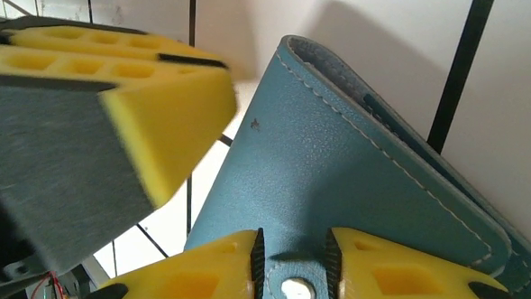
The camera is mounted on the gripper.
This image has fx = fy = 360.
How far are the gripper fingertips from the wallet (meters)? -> 0.027
